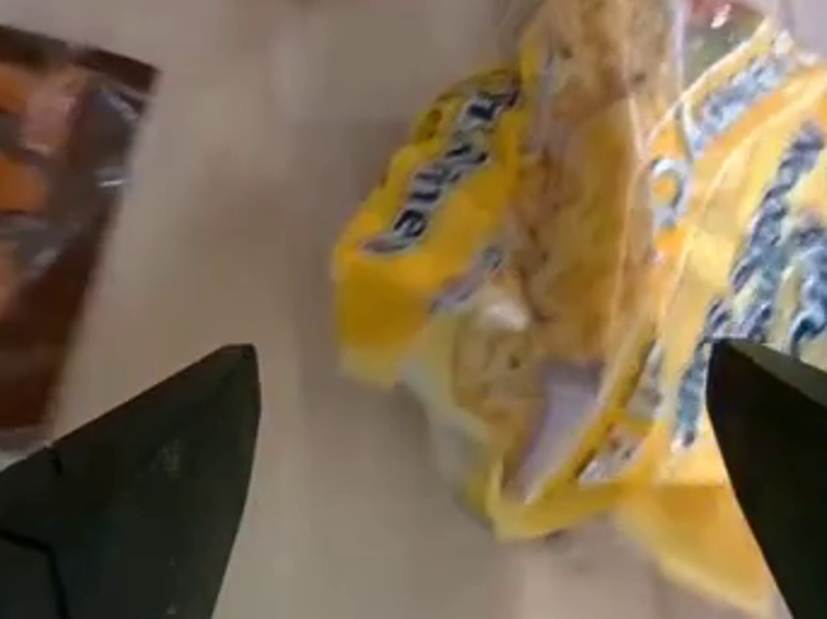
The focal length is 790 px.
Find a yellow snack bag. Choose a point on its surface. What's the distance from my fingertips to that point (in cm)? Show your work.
Where the fingertips would meet: at (505, 389), depth ≈ 10.9 cm
Yellow snack bag: at (629, 281), depth ≈ 12.8 cm
Ahead = object depth - fingertip depth = 12.8 - 10.9 = 1.9 cm
Right of the fingertips ≈ 2.2 cm
Down from the fingertips ≈ -1.4 cm
Total distance = √(ahead² + right² + down²) = √(1.9² + 2.2² + (-1.4)²) = 3.2 cm
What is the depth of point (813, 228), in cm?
15.1
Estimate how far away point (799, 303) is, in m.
0.15
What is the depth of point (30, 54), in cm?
15.2
